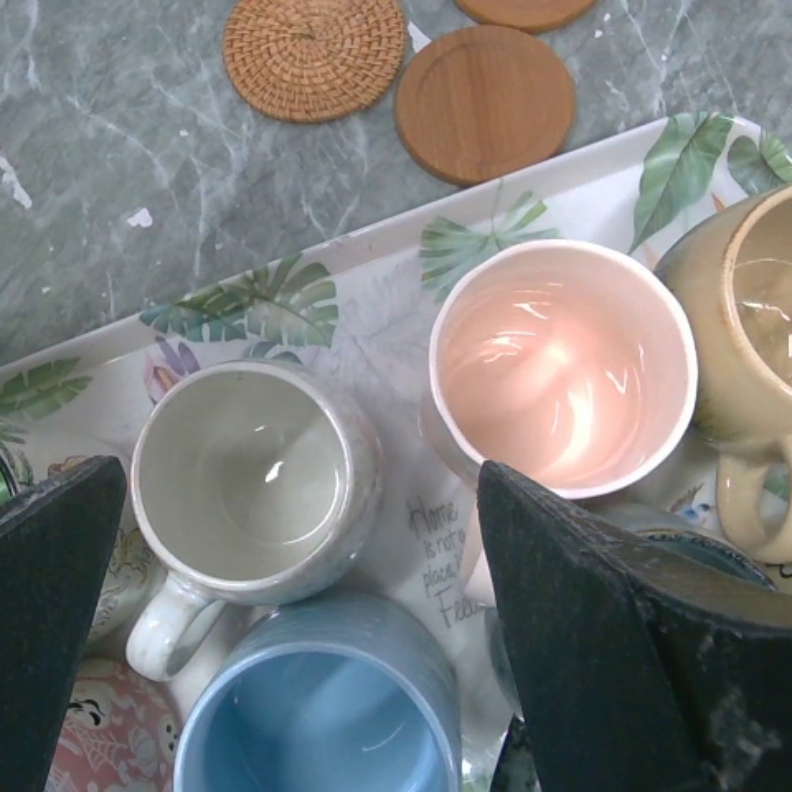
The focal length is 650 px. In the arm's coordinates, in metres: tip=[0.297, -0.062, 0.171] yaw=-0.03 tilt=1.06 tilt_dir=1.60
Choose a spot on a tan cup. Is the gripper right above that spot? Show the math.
Tan cup: at (759, 276)
Going straight down, the gripper lands at: (351, 495)
Error right in the image ≈ 0.167 m
Error up in the image ≈ 0.092 m
Image right, in the arm's axes = (cos(yaw), sin(yaw)) = (cos(-0.03), sin(-0.03)) = (1.000, -0.030)
Image up, in the arm's axes = (-sin(yaw), cos(yaw)) = (0.030, 1.000)
Move = error right × image right + error up × image up = 0.167 × (1.000, -0.030) + 0.092 × (0.030, 1.000) = (0.170, 0.087) m
Target = tip + move = (0.297, -0.062) + (0.170, 0.087) = (0.467, 0.025) m
Distance to move = √(0.170² + 0.087²) = 0.191 m
Lined up (within 0.02 m)? 0.191 ≥ 0.02, so no
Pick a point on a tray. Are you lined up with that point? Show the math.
Tray: at (345, 306)
Going straight down, the gripper lands at: (351, 495)
Error right in the image ≈ -0.009 m
Error up in the image ≈ 0.096 m
Image right, in the arm's axes = (cos(yaw), sin(yaw)) = (cos(-0.03), sin(-0.03)) = (1.000, -0.030)
Image up, in the arm's axes = (-sin(yaw), cos(yaw)) = (0.030, 1.000)
Move = error right × image right + error up × image up = -0.009 × (1.000, -0.030) + 0.096 × (0.030, 1.000) = (-0.006, 0.096) m
Target = tip + move = (0.297, -0.062) + (-0.006, 0.096) = (0.291, 0.034) m
Distance to move = √((-0.006)² + 0.096²) = 0.096 m
Lined up (within 0.02 m)? 0.096 ≥ 0.02, so no
